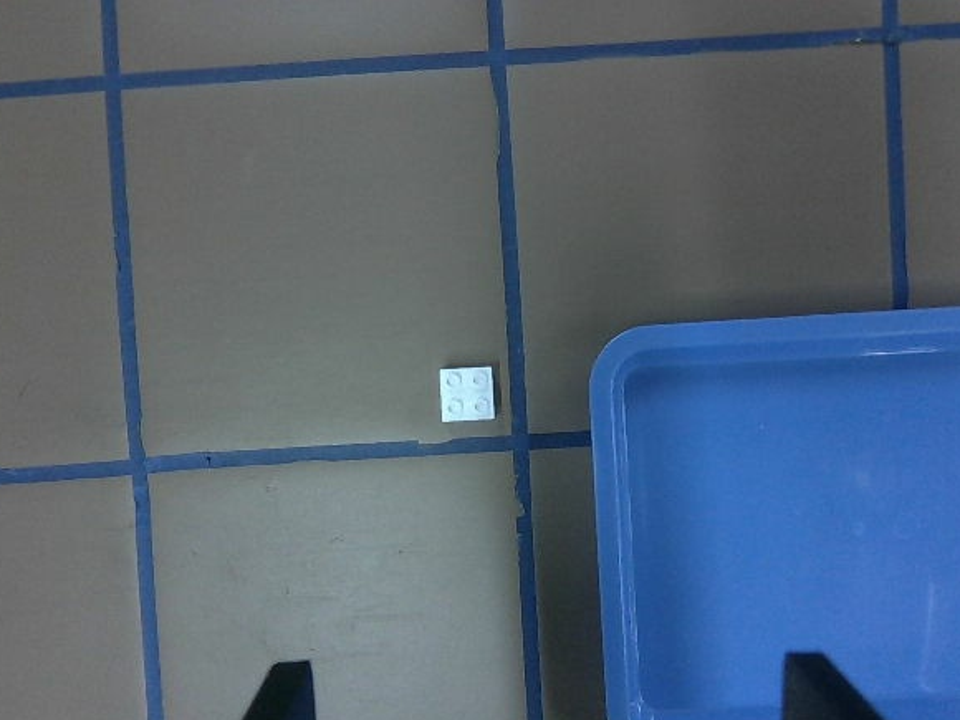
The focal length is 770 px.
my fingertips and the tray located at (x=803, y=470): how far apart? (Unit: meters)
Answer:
About 0.371 meters
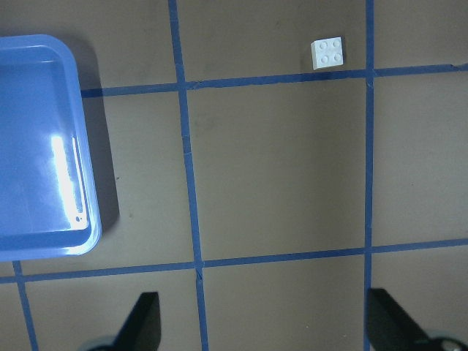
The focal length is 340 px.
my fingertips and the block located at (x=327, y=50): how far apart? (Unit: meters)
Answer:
About 0.334 meters
